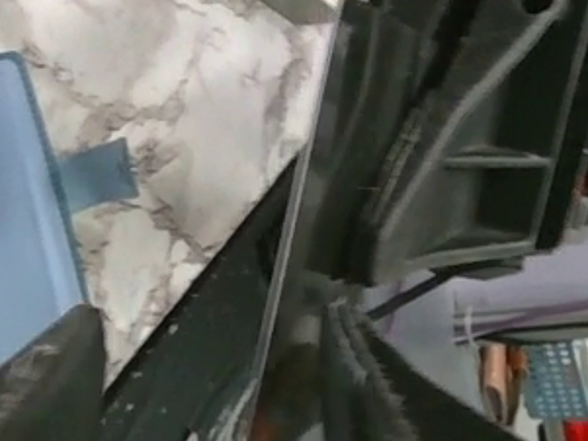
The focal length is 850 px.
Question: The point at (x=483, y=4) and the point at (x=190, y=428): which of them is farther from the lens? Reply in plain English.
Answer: It would be the point at (x=190, y=428).

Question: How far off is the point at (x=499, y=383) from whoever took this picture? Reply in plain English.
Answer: Depth: 98.5 cm.

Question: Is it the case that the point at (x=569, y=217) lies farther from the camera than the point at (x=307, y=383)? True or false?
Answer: True

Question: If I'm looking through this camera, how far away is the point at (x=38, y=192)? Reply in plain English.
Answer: Maybe 28.1 cm.

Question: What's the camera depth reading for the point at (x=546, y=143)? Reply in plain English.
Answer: I'd estimate 21.7 cm.

